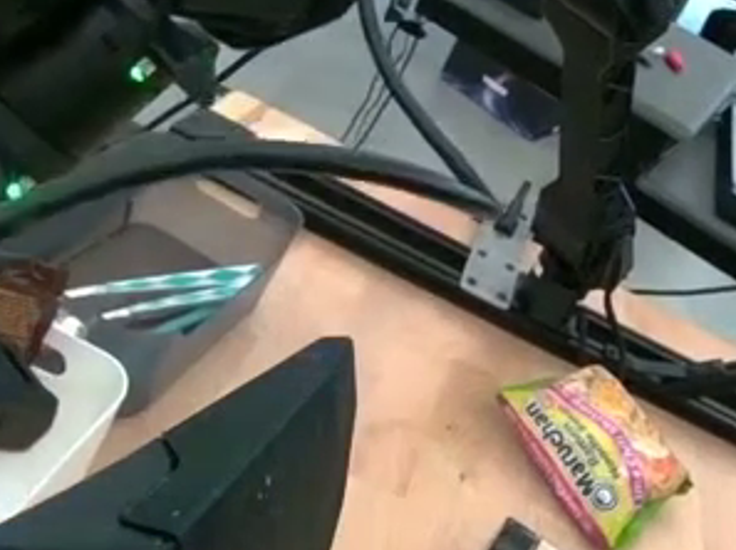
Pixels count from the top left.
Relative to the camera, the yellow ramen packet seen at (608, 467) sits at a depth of 59.0 centimetres.
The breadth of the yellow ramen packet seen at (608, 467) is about 12.5 centimetres.
